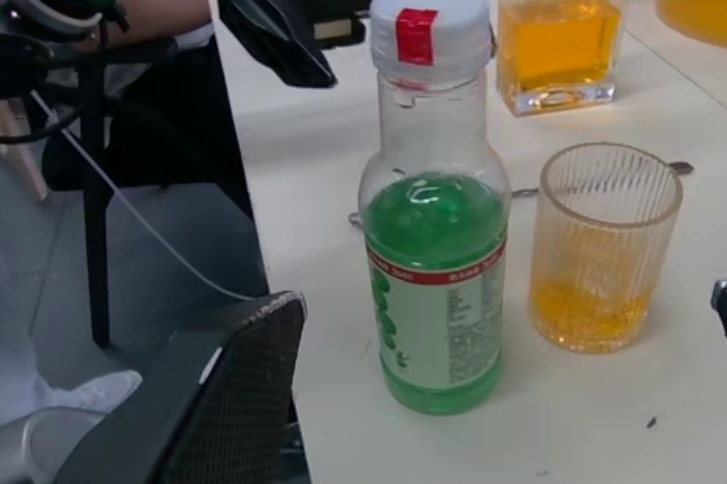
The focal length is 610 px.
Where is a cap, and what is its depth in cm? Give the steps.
Position in the image: (430, 25)
Edge pixels: (372, 32), (491, 32)
Size in pixels = 491 - 372 = 119 px
Physical size ≈ 3.7 cm
Distance = focal length × physical size / size in pixels = 610 × 3.7 / 119 = 19.0 cm
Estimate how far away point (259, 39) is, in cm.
29.2
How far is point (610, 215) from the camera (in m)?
0.327
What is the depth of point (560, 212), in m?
0.278
